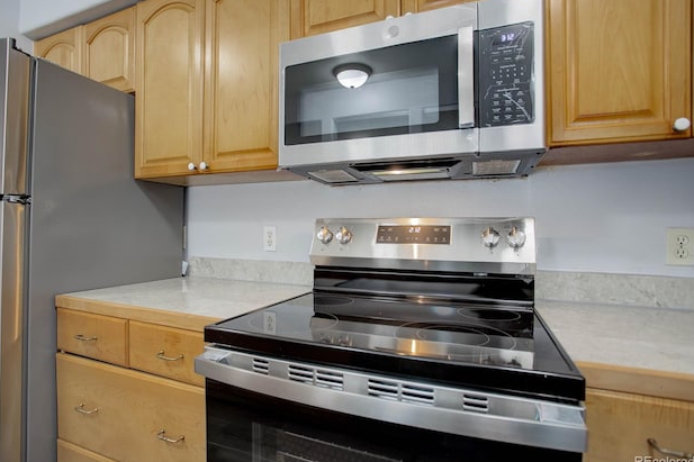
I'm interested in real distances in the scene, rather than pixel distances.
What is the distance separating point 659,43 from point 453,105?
20.1 inches

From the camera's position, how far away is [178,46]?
1469mm

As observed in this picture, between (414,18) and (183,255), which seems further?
(183,255)

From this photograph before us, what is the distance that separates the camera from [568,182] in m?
1.21

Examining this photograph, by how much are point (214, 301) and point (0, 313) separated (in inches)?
27.1

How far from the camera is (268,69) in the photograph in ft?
4.22

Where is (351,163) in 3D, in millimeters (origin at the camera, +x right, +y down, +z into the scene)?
(14, -212, 1102)

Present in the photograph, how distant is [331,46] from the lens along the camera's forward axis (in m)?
1.09

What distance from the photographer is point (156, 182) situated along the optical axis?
5.63 ft

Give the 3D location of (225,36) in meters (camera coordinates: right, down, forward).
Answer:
(-0.47, -0.76, 1.37)

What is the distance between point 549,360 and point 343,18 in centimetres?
115

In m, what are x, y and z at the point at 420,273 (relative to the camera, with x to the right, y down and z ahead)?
(0.26, 0.15, 1.22)

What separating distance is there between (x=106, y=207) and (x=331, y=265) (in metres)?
1.00

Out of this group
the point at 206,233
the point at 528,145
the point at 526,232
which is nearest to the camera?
the point at 528,145

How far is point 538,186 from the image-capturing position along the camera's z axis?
1.24 m

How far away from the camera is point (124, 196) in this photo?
61.5 inches

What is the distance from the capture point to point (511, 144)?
92cm

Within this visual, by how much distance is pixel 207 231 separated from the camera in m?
1.82

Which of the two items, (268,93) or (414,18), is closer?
(414,18)

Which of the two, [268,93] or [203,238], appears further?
[203,238]

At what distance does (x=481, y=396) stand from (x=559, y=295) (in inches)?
30.7

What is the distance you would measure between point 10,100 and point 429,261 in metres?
1.51

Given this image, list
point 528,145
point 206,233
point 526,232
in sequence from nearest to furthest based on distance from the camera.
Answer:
point 528,145 → point 526,232 → point 206,233
